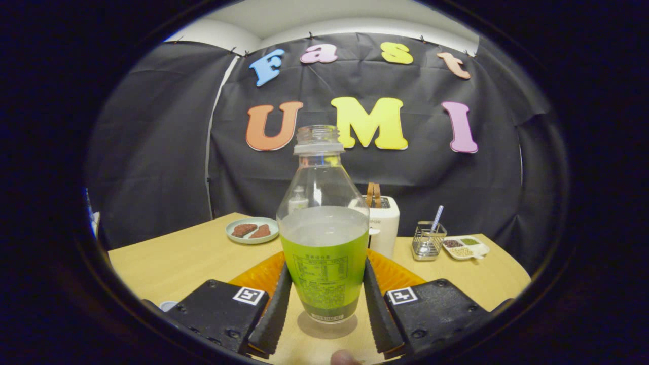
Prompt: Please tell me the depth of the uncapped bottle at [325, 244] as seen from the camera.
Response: The camera is 9.2 cm from the uncapped bottle at [325, 244].

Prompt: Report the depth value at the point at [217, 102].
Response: Estimated at 76.3 cm.

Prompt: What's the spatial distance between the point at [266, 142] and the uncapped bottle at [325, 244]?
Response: It comes to 76.8 cm.

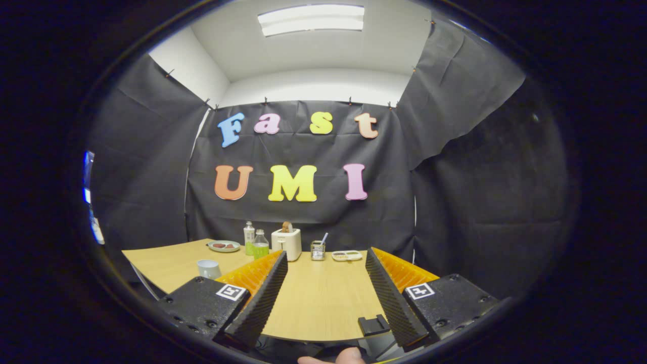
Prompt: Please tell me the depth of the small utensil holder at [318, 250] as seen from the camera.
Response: The camera is 79.5 cm from the small utensil holder at [318, 250].

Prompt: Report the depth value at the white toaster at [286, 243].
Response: Estimated at 74.8 cm.

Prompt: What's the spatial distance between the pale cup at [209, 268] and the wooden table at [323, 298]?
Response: It comes to 35.9 cm.

